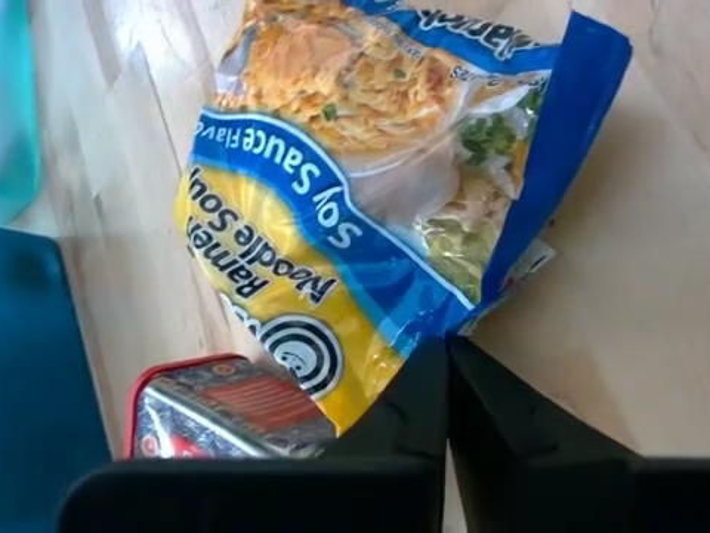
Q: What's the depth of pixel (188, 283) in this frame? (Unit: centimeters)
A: The camera sees pixel (188, 283) at a depth of 23.2 centimeters.
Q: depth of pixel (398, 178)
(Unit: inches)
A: Measured from the camera, pixel (398, 178) is 4.5 inches away.
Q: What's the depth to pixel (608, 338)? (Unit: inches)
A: The depth of pixel (608, 338) is 4.3 inches.
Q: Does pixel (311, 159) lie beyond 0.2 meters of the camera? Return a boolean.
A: False
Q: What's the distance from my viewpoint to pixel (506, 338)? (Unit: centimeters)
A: Pixel (506, 338) appears at a camera distance of 12.8 centimeters.
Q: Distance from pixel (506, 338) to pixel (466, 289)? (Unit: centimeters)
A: The Euclidean distance from pixel (466, 289) to pixel (506, 338) measures 3.1 centimeters.
